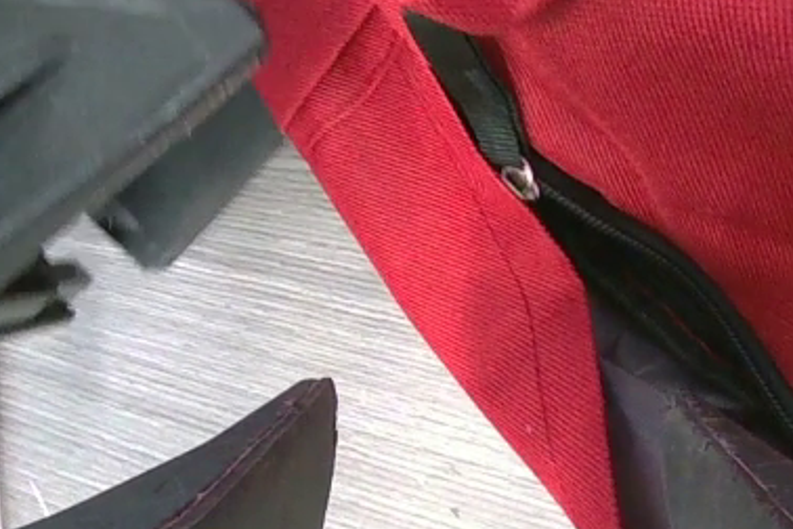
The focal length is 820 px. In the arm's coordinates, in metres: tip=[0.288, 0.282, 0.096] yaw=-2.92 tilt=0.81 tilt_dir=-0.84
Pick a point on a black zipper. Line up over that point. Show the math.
Black zipper: pixel (617, 257)
Going straight down, the gripper lands at: (576, 360)
Offset right in the image ≈ 0.006 m
Offset up in the image ≈ 0.022 m
Image right, in the arm's axes = (cos(yaw), sin(yaw)) = (cos(-2.92), sin(-2.92)) = (-0.976, -0.220)
Image up, in the arm's axes = (-sin(yaw), cos(yaw)) = (0.220, -0.976)
Move = offset right × image right + offset up × image up = 0.006 × (-0.976, -0.220) + 0.022 × (0.220, -0.976) = (-0.001, -0.023) m
New position = tip + move = (0.288, 0.282) + (-0.001, -0.023) = (0.287, 0.259) m
Length of the move = √((-0.001)² + (-0.023)²) = 0.023 m
Lined up before moving (within 0.02 m)? 0.023 ≥ 0.02, so no
